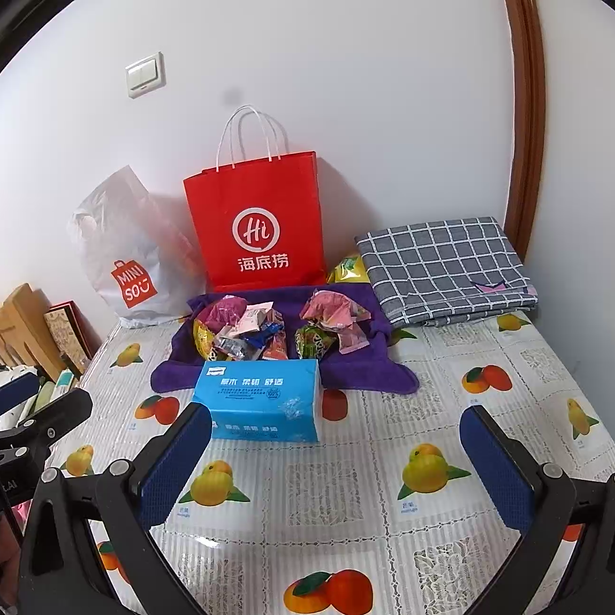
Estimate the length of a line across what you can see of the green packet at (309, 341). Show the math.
Actual size ≈ 5.6 cm
Edge pixels: (295, 340), (333, 344)
Size in the image = √((333 - 295)² + (344 - 340)²) = 38 px
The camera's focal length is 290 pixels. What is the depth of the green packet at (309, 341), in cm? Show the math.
Distance from the camera = focal length × actual size / size in the image = 290 × 5.6 / 38 = 42.7 cm
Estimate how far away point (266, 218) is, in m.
0.458
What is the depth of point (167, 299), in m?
0.497
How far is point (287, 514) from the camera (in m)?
0.250
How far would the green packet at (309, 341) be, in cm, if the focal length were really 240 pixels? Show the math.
Distance from the camera = focal length × actual size / size in the image = 240 × 5.6 / 38 = 35.4 cm
